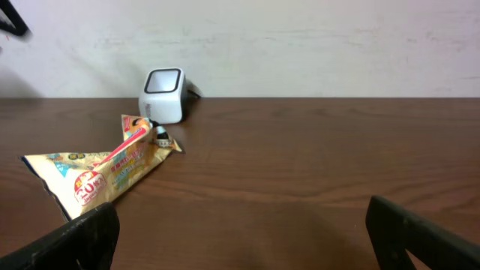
Prompt: whats the distance gripper tips -> the snack packet seen at (x=87, y=178)
I need it in centimetres. Digits only.
Response: 27.2

